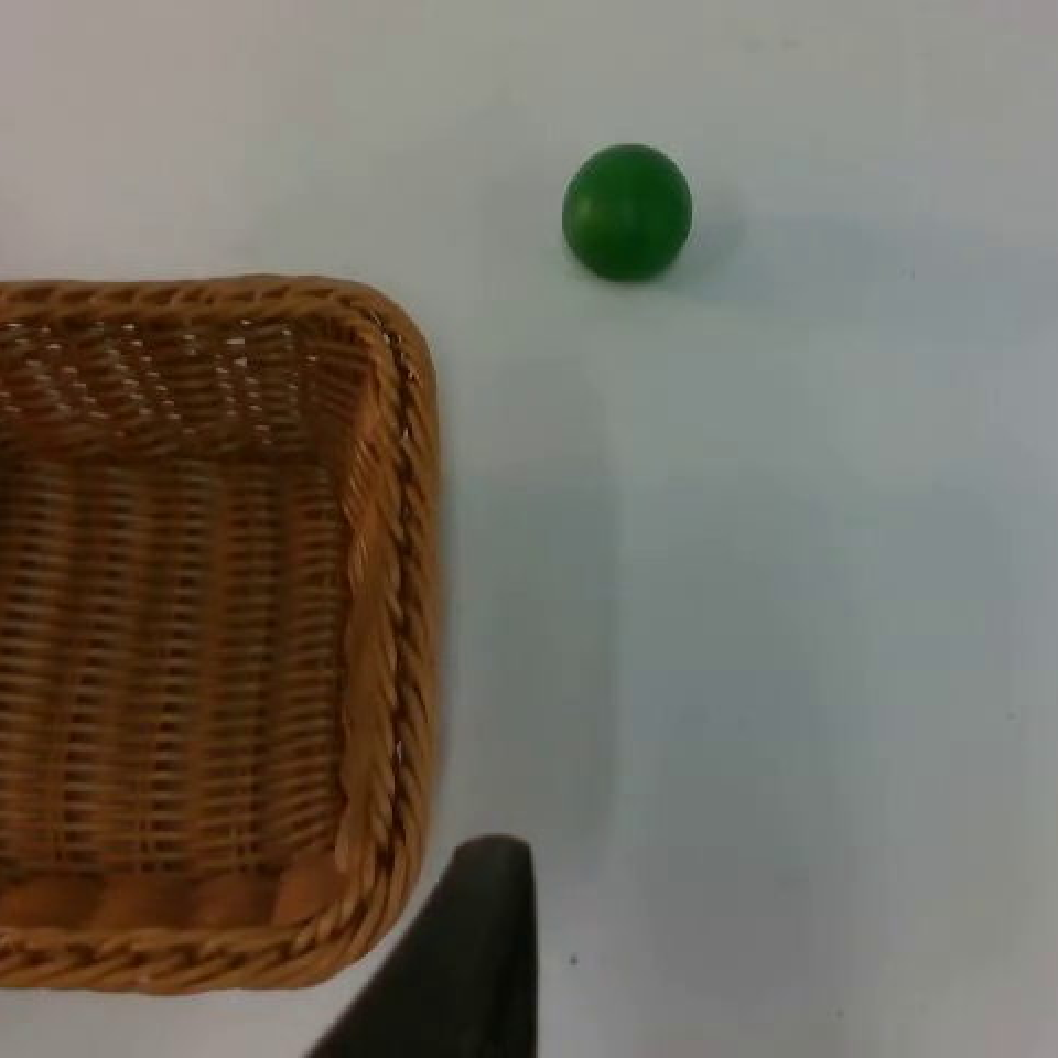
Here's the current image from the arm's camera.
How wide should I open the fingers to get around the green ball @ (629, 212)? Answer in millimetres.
42 mm
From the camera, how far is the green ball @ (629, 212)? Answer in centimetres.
43.1 cm
